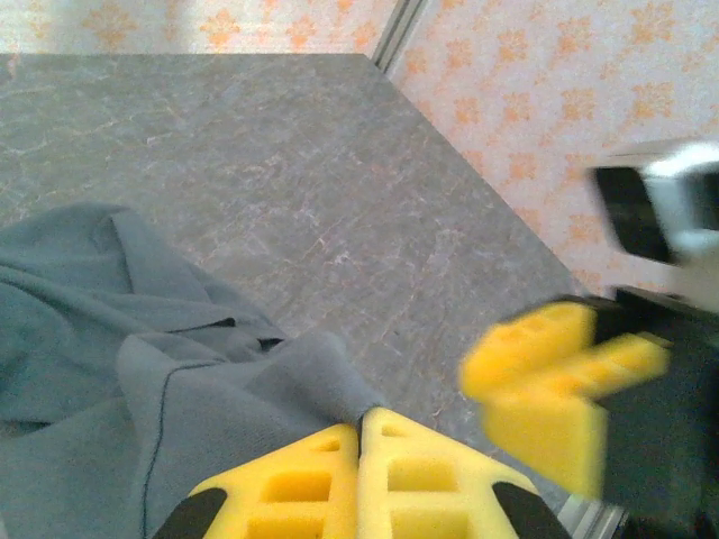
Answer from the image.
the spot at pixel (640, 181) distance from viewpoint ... 163 millimetres
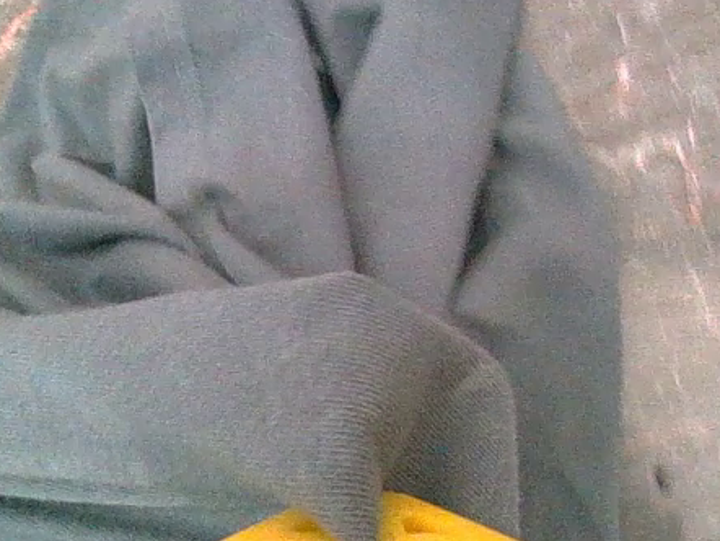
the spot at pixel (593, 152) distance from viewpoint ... 210 millimetres
